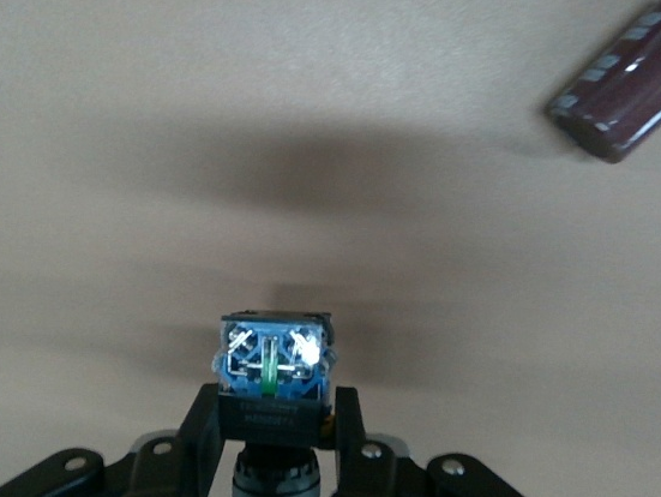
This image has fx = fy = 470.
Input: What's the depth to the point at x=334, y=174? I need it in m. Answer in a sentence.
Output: The estimated depth of the point at x=334, y=174 from the camera is 0.183 m.
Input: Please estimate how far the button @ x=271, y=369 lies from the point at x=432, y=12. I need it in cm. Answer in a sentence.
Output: distance from the button @ x=271, y=369 to the point at x=432, y=12 is roughly 13.5 cm
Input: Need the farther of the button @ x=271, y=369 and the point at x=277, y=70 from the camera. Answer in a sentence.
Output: Of the button @ x=271, y=369 and the point at x=277, y=70, the one sitting further away is the point at x=277, y=70.
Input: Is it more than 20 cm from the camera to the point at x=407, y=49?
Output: No
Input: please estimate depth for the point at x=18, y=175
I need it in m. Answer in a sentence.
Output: The estimated depth of the point at x=18, y=175 from the camera is 0.190 m.
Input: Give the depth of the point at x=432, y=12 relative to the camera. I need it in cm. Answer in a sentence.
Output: In camera coordinates, the point at x=432, y=12 has a depth of 16.5 cm.
